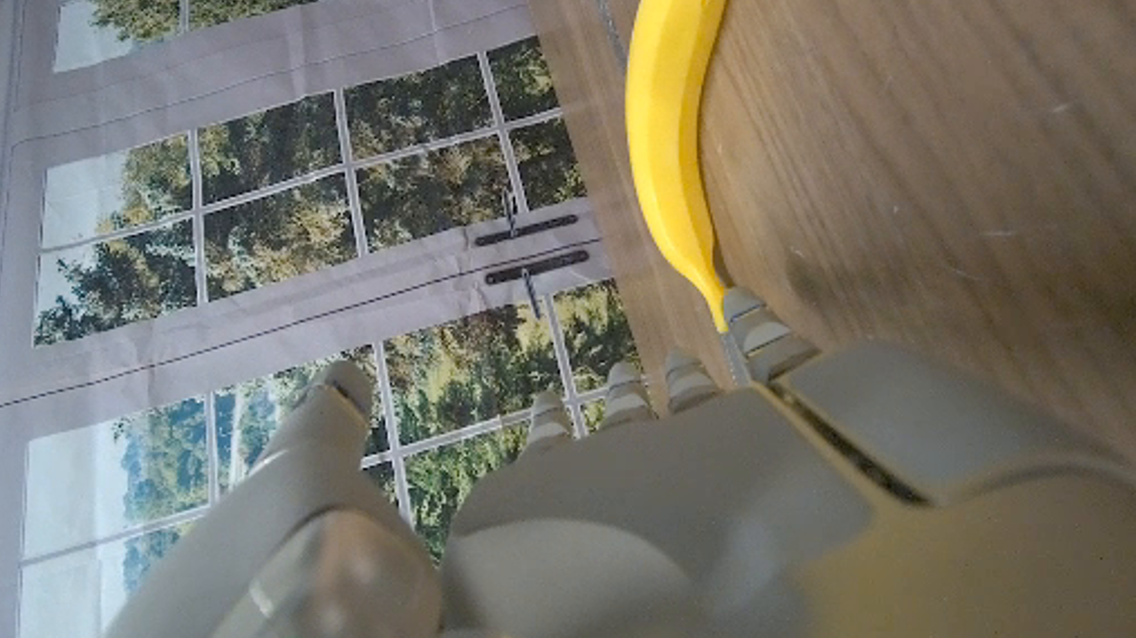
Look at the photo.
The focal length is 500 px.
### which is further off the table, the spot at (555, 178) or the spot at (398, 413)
the spot at (398, 413)

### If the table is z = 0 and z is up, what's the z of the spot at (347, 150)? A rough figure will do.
approximately 28 cm

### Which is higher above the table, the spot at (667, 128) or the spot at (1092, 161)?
the spot at (667, 128)

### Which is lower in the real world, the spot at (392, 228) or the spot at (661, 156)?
the spot at (661, 156)

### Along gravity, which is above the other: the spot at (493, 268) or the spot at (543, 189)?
the spot at (493, 268)

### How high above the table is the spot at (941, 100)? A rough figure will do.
approximately 0 cm

